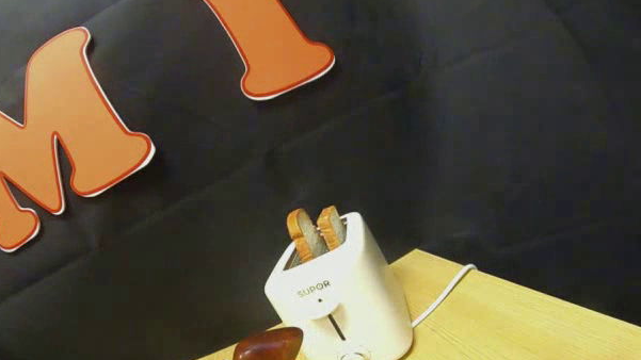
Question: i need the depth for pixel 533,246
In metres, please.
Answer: I'd estimate 0.544 m.

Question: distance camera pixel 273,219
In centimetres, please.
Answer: About 55.3 cm from the camera.

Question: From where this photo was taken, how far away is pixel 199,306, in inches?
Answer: The depth is 20.9 in.

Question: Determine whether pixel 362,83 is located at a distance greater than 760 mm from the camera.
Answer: no

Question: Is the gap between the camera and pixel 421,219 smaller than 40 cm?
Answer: no

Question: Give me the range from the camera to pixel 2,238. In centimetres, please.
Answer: 40.4 cm, roughly.

